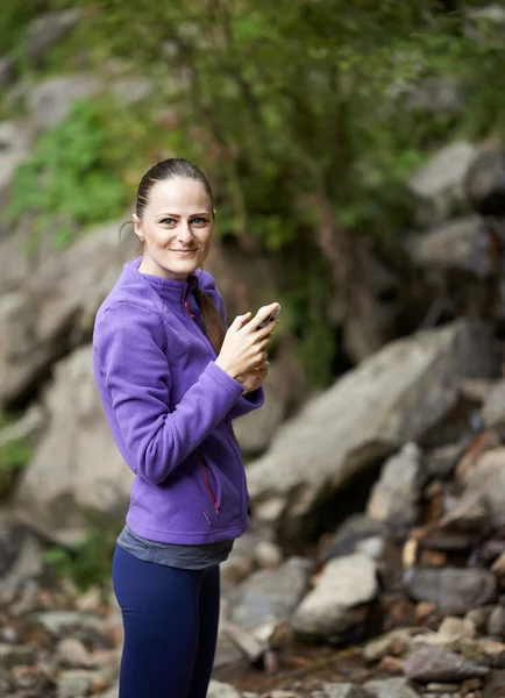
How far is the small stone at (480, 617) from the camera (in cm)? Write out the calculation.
Endpoints: (464, 617), (489, 617)
True size ≈ 12.2 cm
Size in pixels = 489 - 464 = 25 px
Focal length ≈ 840 px
Depth = focal length · true size / size in pixels = 840 · 12.2 / 25 = 409.9 cm
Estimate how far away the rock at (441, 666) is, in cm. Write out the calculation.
Endpoints: (403, 666), (488, 667)
True size ≈ 37.3 cm
Size in pixels = √((488 - 403)² + (667 - 666)²) = 85 px
Depth = focal length · true size / size in pixels = 840 · 37.3 / 85 = 368.6 cm
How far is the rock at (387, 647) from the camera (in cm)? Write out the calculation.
Endpoints: (361, 653), (413, 630)
True size ≈ 27.9 cm
Size in pixels = √((413 - 361)² + (653 - 630)²) = 57 px
Depth = focal length · true size / size in pixels = 840 · 27.9 / 57 = 411.2 cm
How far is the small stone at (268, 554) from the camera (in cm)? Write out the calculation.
Endpoints: (253, 554), (282, 554)
True size ≈ 20.2 cm
Size in pixels = 282 - 253 = 29 px
Depth = focal length · true size / size in pixels = 840 · 20.2 / 29 = 585.1 cm
